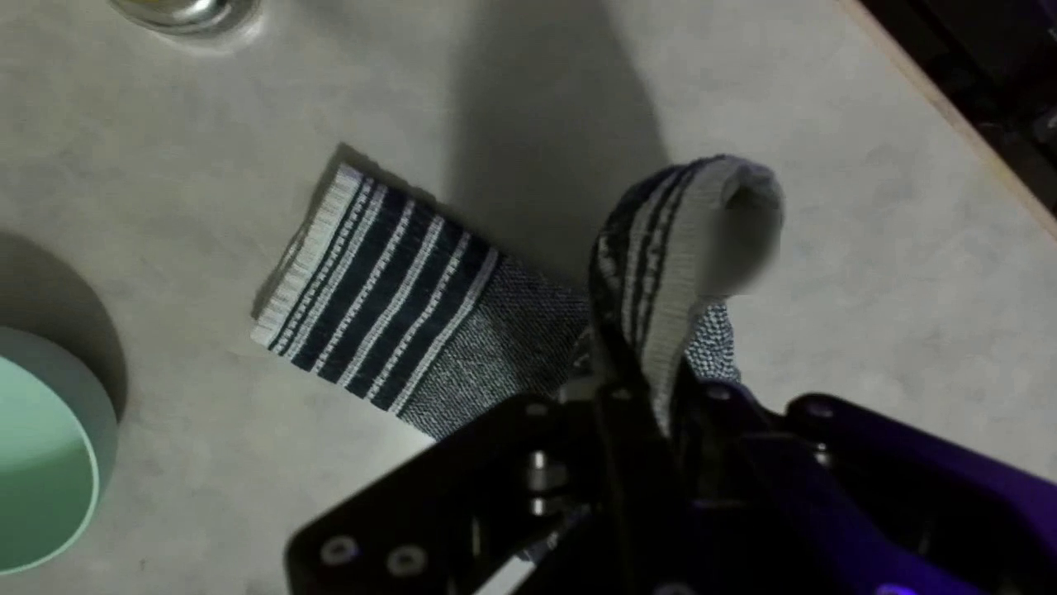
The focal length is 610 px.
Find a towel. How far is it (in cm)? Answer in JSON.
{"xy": [405, 312], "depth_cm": 39.3}
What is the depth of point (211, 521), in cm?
44.6
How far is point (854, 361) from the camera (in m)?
0.453
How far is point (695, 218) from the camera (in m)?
0.149
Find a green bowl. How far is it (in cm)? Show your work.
Position in the image: (78, 410)
Opposite edges: (58, 346), (58, 554)
Apparent span = 554 - 346 = 208 px
True span: about 12.2 cm
Distance = focal length * true span / apparent span = 610 * 12.2 / 208 = 35.8 cm
